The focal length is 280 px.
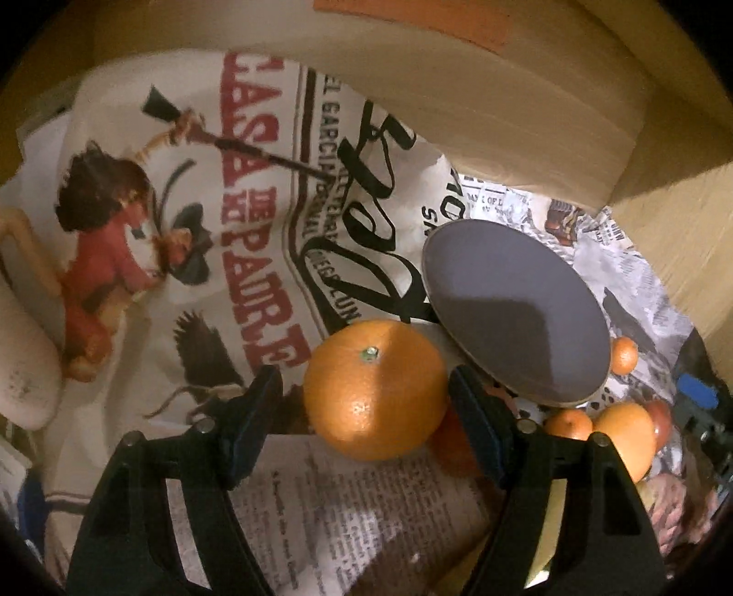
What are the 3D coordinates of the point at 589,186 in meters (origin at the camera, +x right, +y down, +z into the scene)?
(0.372, -0.182, 0.332)

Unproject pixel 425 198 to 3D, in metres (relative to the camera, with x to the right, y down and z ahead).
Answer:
(0.062, -0.100, 0.276)

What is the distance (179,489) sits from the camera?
0.083 m

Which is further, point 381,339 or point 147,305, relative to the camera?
point 147,305

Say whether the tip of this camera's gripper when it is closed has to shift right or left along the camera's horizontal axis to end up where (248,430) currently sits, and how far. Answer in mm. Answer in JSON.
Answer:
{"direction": "left", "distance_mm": 34}

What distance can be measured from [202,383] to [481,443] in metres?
0.136

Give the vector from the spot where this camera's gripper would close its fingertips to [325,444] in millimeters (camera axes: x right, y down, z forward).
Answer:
(-21, 40, -4)

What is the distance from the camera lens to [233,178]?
0.525 ft

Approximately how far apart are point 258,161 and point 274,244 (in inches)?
2.59

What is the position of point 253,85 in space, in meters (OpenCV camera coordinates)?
(-0.067, -0.124, 0.121)

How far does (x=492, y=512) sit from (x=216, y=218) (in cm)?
24.4

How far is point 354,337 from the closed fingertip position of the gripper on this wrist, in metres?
0.020

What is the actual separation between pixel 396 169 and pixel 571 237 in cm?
33.1

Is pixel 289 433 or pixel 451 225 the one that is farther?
pixel 451 225

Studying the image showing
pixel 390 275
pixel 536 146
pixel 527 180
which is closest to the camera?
pixel 390 275

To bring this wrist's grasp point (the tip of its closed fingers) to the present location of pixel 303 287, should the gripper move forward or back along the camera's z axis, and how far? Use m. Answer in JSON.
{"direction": "forward", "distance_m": 0.060}

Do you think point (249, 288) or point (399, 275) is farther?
point (399, 275)

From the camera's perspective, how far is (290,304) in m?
0.179

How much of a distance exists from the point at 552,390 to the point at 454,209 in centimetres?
22.3

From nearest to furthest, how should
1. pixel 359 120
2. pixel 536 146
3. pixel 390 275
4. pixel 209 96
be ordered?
pixel 209 96
pixel 359 120
pixel 390 275
pixel 536 146

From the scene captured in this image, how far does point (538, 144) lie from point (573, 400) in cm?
32.1

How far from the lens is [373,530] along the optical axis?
96 mm

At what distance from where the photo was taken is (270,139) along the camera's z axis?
5.92 inches

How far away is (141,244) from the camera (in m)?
0.141

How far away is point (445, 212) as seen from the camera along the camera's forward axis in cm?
29.6

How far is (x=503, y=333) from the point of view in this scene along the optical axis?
18.9 cm

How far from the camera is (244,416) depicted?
72mm
